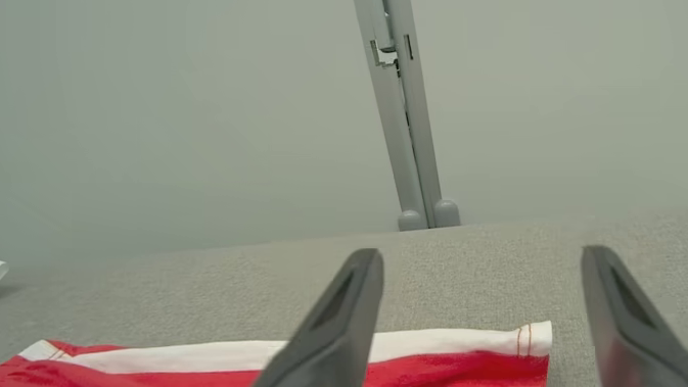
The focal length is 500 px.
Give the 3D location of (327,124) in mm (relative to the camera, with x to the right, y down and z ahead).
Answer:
(-19, -99, 754)

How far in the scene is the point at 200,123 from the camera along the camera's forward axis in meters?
0.800

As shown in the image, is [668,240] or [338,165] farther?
[338,165]

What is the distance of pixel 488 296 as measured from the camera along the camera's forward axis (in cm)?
33.3

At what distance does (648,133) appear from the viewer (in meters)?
0.655

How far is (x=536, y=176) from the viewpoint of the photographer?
72.2cm

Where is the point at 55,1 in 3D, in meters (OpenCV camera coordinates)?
(-0.376, -0.256, 0.778)

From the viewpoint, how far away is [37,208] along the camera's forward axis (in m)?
0.933

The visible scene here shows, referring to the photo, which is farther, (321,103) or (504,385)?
(321,103)

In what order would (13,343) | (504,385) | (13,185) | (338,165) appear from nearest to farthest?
(504,385)
(13,343)
(338,165)
(13,185)

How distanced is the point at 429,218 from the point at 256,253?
359mm

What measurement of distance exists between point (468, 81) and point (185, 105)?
1.333 ft

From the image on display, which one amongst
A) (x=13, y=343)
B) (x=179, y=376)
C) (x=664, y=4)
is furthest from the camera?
(x=664, y=4)

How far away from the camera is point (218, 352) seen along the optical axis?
303mm

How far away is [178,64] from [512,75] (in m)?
0.463

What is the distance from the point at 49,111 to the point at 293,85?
0.374 m

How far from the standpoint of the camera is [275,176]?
80.9cm

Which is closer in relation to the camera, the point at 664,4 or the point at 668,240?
the point at 668,240

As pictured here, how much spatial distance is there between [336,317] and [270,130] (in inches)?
27.89

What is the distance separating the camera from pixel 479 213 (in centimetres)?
76.9

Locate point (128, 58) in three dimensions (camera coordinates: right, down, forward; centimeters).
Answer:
(-28.9, -18.5, 78.7)

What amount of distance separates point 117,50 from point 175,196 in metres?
0.222

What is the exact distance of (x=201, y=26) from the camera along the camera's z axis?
74.2cm
